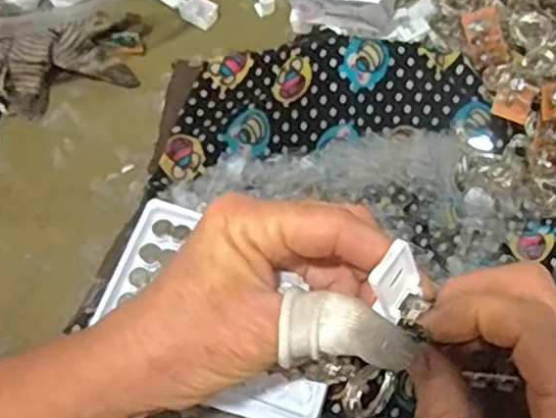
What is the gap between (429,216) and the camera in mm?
427

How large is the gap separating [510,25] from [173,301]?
284mm

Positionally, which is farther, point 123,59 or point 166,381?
point 123,59

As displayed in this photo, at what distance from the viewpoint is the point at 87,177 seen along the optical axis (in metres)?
0.461

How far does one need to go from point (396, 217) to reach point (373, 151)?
48mm

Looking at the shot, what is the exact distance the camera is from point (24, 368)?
10.78 inches

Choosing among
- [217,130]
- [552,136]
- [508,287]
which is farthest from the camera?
[217,130]

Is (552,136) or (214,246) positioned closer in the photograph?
(214,246)

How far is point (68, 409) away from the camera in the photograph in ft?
0.861

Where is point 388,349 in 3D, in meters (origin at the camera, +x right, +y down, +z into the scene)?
(0.039, 0.050, 0.238)

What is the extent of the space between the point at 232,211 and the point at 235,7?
0.310m

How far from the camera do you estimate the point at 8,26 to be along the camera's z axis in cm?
42.0

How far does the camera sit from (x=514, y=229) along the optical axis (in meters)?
0.416

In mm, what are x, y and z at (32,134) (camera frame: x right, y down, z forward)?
(-167, -51, 482)

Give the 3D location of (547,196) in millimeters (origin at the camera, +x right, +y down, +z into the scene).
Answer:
(172, -8, 421)

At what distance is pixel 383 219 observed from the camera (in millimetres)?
427

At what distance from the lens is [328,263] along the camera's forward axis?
0.954 ft

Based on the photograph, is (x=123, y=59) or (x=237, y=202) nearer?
(x=237, y=202)

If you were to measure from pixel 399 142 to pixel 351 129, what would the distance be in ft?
0.109

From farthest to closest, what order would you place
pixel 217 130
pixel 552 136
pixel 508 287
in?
pixel 217 130
pixel 552 136
pixel 508 287

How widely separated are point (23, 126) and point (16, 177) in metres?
0.040

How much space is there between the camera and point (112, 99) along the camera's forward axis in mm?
493
